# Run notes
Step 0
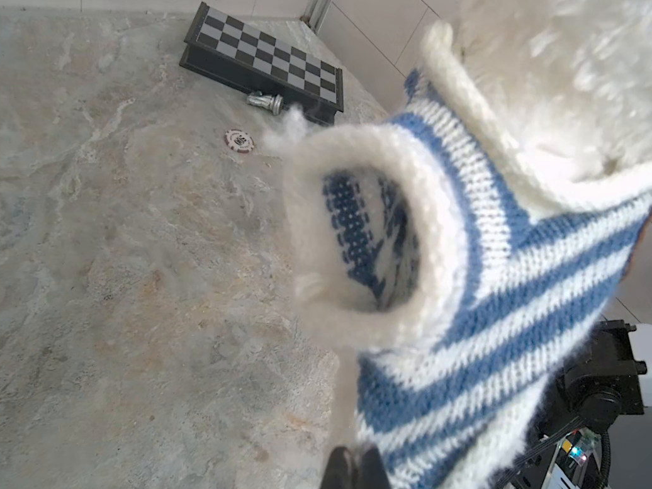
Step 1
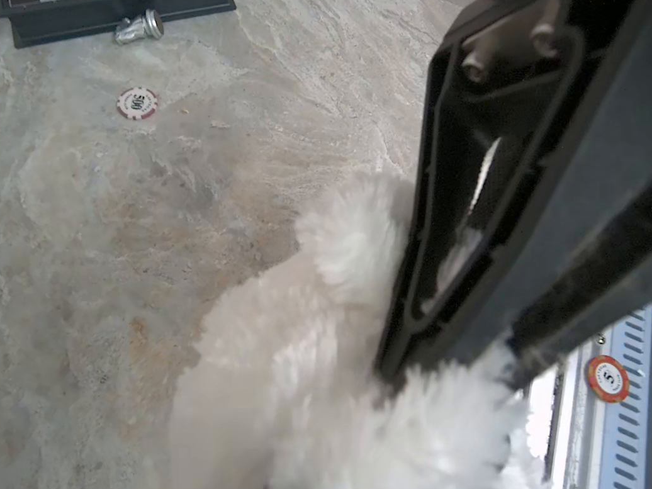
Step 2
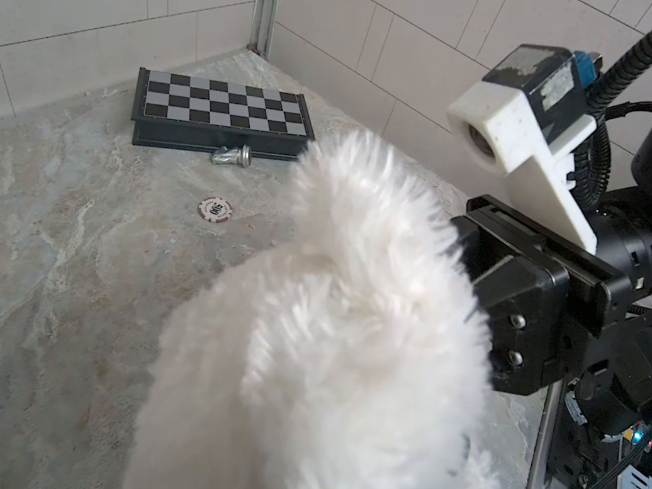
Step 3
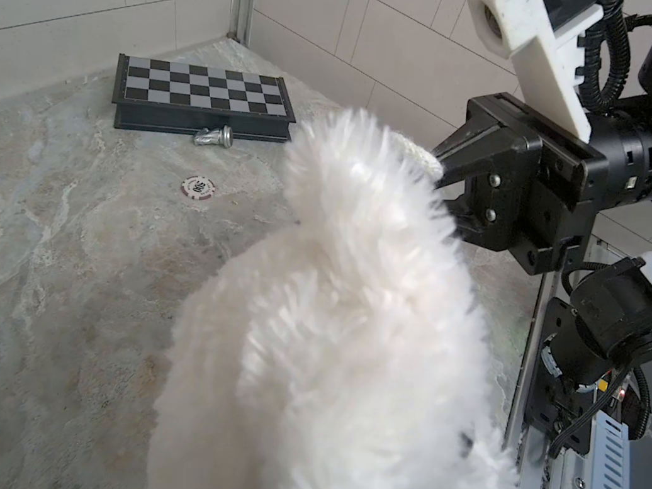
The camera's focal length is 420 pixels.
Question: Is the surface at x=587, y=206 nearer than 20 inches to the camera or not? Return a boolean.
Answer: true

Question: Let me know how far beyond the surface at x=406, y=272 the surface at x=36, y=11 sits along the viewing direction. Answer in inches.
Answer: 19.1 inches

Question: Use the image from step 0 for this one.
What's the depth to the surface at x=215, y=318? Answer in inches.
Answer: 16.7 inches

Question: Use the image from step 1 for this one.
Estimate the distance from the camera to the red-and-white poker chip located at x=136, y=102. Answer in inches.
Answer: 18.3 inches

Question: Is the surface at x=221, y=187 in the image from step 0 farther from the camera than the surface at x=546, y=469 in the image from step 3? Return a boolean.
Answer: true

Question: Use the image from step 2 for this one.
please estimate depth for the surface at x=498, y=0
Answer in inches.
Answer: 24.1 inches

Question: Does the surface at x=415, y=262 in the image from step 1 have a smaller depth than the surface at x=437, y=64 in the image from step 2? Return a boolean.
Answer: true

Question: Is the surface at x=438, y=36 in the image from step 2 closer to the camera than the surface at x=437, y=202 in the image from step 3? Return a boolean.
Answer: false

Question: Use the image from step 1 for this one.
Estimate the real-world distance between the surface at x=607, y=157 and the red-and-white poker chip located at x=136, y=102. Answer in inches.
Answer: 19.4 inches

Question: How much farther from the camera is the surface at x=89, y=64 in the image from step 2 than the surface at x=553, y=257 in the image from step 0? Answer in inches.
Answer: 21.0 inches

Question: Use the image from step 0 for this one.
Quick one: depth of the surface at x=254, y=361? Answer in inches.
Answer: 16.4 inches

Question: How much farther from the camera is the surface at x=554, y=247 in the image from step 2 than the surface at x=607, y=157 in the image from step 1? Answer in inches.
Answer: 5.4 inches

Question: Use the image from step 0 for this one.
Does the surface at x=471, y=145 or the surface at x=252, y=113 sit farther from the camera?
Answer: the surface at x=252, y=113

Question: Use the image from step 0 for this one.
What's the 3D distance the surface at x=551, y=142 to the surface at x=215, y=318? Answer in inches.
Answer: 15.0 inches

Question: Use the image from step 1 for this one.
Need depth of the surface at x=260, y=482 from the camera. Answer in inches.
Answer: 3.2 inches

